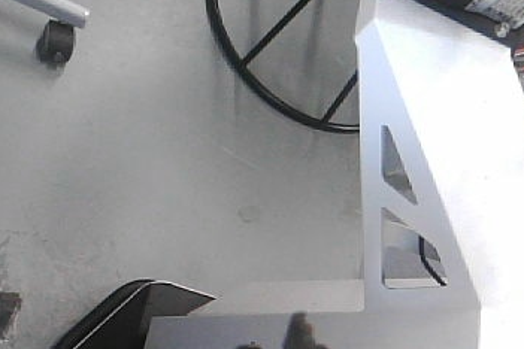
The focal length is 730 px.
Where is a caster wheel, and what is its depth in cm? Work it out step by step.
Position in the image: (55, 42)
Edges: (46, 63), (66, 23)
Size in pixels = √((66 - 46)² + (63 - 23)²) = 45 px
Physical size ≈ 7.3 cm
Distance = focal length · physical size / size in pixels = 730 · 7.3 / 45 = 118.4 cm
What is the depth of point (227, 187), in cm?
127.4
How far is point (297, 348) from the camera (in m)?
0.12
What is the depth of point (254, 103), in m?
1.35
